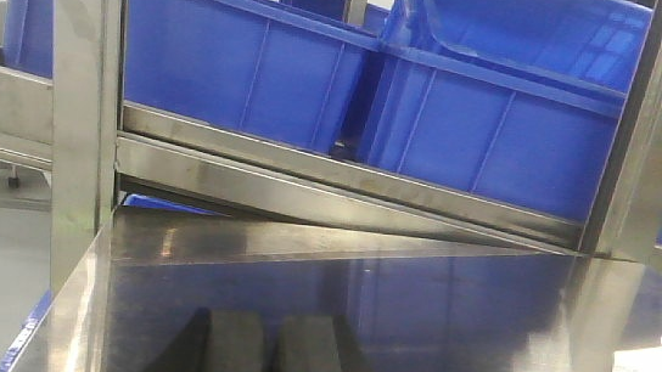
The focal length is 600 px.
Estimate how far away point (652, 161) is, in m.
0.683
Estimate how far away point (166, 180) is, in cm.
64.0
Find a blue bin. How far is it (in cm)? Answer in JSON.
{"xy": [471, 128], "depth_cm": 72.0}
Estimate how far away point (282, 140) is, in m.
0.789
